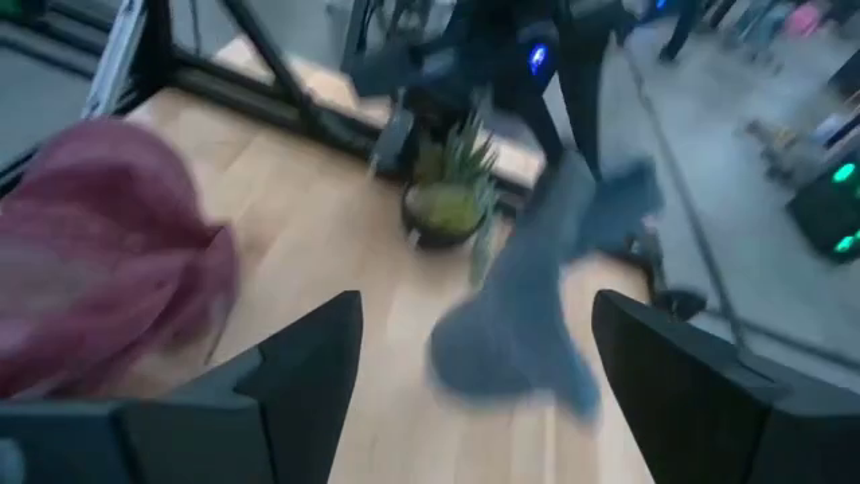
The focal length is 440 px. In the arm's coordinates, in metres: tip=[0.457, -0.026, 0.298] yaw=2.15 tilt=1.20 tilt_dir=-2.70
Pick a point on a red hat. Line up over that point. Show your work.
Red hat: pixel (109, 256)
Going straight down, the gripper lands: below the image
Gap right in the image ~ -0.188 m
Gap up in the image ~ 0.164 m
Image right, in the arm's axes = (cos(yaw), sin(yaw)) = (cos(2.15), sin(2.15)) = (-0.547, 0.837)
Image up, in the arm's axes = (-sin(yaw), cos(yaw)) = (-0.837, -0.547)
Move = gap right * image right + gap up * image up = -0.188 * (-0.547, 0.837) + 0.164 * (-0.837, -0.547) = (-0.034, -0.247) m
Goal = tip + move = (0.457, -0.026) + (-0.034, -0.247) = (0.423, -0.273) m
Length of the move = sqrt((-0.034)**2 + (-0.247)**2) = 0.249 m
Lined up already (within 0.02 m)? 0.249 >= 0.02, so no
